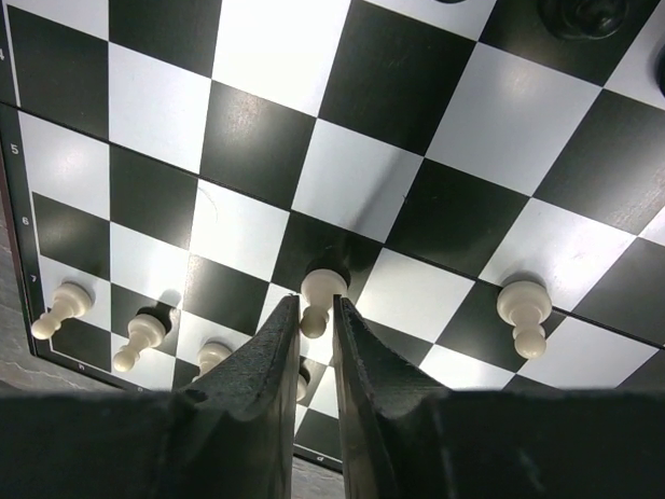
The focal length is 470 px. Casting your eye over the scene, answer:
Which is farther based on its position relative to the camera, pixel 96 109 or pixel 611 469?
pixel 96 109

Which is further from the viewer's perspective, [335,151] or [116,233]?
[116,233]

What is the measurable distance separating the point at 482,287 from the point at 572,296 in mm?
27

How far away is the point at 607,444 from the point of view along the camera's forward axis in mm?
32

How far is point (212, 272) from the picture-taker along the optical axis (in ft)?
0.56

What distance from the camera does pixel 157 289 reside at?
0.18 metres

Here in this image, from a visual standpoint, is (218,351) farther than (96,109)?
Yes

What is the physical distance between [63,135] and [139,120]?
31 millimetres

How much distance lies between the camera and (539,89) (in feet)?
0.37

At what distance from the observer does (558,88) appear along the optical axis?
11.2 centimetres

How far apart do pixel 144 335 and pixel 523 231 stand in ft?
0.49

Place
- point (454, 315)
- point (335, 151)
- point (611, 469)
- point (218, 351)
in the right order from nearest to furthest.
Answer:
1. point (611, 469)
2. point (335, 151)
3. point (454, 315)
4. point (218, 351)

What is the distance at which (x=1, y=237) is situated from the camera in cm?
21.0

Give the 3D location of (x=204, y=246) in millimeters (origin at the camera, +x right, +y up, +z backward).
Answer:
(-46, 1, -164)

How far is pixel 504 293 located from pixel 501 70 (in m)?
0.07

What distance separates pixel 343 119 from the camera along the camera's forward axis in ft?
0.42

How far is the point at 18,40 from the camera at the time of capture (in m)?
0.13

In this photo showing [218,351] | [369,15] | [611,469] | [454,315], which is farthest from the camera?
[218,351]

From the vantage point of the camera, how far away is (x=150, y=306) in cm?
18.9

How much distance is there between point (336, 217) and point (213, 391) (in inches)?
3.16

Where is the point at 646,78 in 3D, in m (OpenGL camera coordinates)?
(0.072, 0.039, -0.107)

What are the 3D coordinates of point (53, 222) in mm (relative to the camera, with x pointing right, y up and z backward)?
(-107, 10, -174)

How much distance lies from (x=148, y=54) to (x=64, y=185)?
0.210 feet
